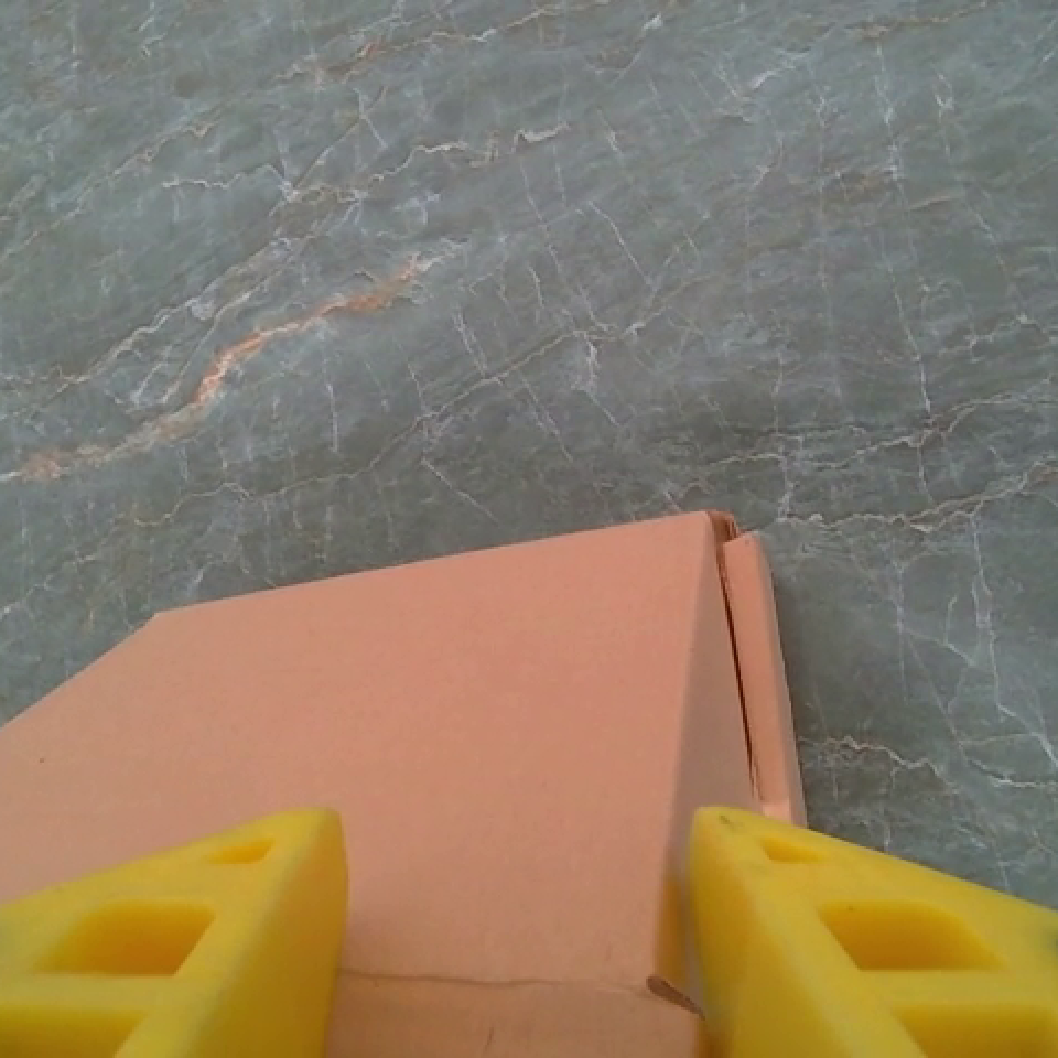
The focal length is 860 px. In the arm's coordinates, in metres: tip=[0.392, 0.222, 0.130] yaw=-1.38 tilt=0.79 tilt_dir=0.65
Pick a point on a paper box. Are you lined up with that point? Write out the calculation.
Paper box: at (497, 937)
Spot straight below the gripper: (543, 838)
Offset right in the picture ≈ -0.002 m
Offset up in the picture ≈ -0.009 m
Picture right, in the arm's axes = (cos(yaw), sin(yaw)) = (cos(-1.38), sin(-1.38)) = (0.190, -0.982)
Picture up, in the arm's axes = (-sin(yaw), cos(yaw)) = (0.982, 0.190)
Move = offset right × picture right + offset up × picture up = -0.002 × (0.190, -0.982) + (-0.009) × (0.982, 0.190) = (-0.009, 0.000) m
New position = tip + move = (0.392, 0.222) + (-0.009, 0.000) = (0.383, 0.222) m
Length of the move = √((-0.009)² + 0.000²) = 0.009 m
Lined up (within 0.02 m)? 0.009 < 0.02, so yes
